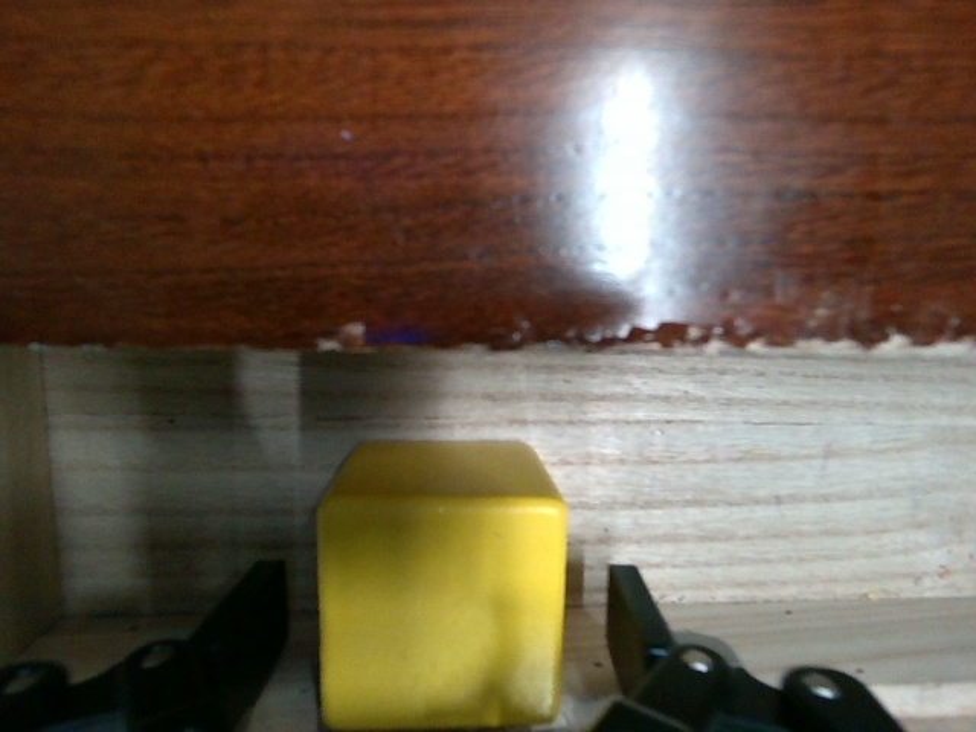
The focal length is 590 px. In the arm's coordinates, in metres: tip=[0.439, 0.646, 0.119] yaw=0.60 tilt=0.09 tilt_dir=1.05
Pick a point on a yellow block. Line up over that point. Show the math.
Yellow block: at (441, 587)
Where the gripper would land: (453, 583)
Error right in the image ~ -0.003 m
Error up in the image ~ 0.019 m
Image right, in the arm's axes = (cos(yaw), sin(yaw)) = (cos(0.60), sin(0.60)) = (0.825, 0.565)
Image up, in the arm's axes = (-sin(yaw), cos(yaw)) = (-0.565, 0.825)
Move = error right * image right + error up * image up = -0.003 * (0.825, 0.565) + 0.019 * (-0.565, 0.825) = (-0.013, 0.014) m
Goal = tip + move = (0.439, 0.646) + (-0.013, 0.014) = (0.426, 0.660) m
Distance to move = sqrt((-0.013)**2 + 0.014**2) = 0.019 m
Lined up already (within 0.02 m)? 0.019 < 0.02, so yes
